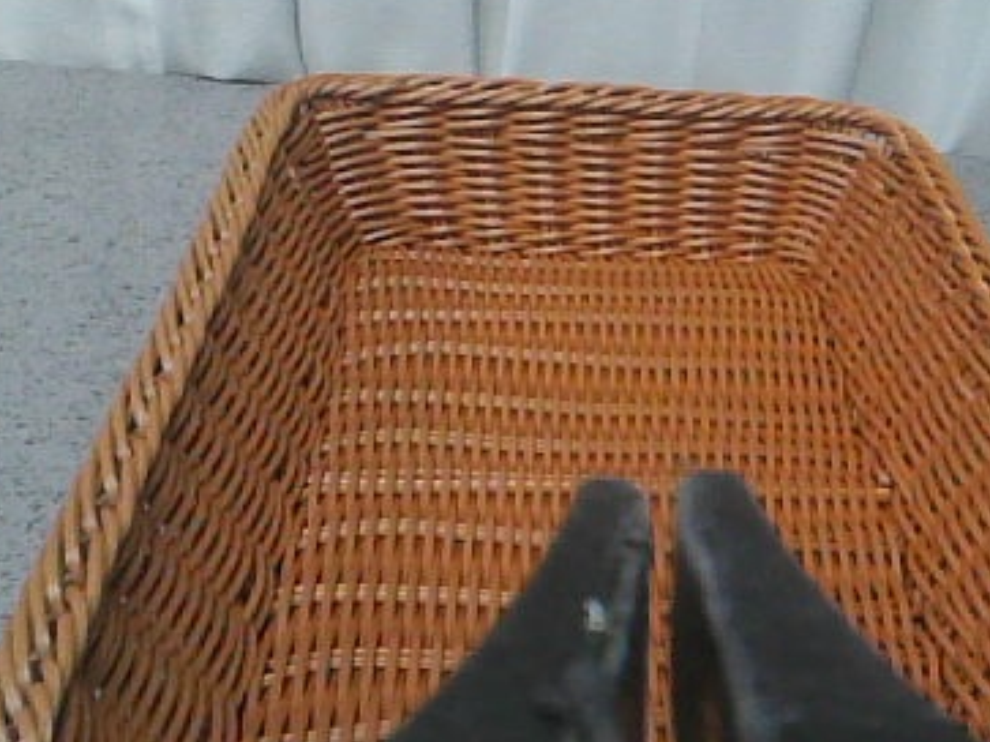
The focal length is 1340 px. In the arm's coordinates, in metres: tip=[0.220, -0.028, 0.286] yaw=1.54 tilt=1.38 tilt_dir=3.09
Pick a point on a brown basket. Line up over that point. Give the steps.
Brown basket: pixel (459, 301)
Spot straight below the gripper: below the image
Gap right in the image ≈ -0.040 m
Gap up in the image ≈ 0.308 m
Image right, in the arm's axes = (cos(yaw), sin(yaw)) = (cos(1.54), sin(1.54)) = (0.031, 1.000)
Image up, in the arm's axes = (-sin(yaw), cos(yaw)) = (-1.000, 0.031)
Move = gap right · image right + gap up · image up = -0.040 · (0.031, 1.000) + 0.308 · (-1.000, 0.031) = (-0.309, -0.030) m
Target = tip + move = (0.220, -0.028) + (-0.309, -0.030) = (-0.089, -0.058) m
Distance to move = √((-0.309)² + (-0.030)²) = 0.310 m
Lined up before moving (within 0.02 m)? 0.310 ≥ 0.02, so no
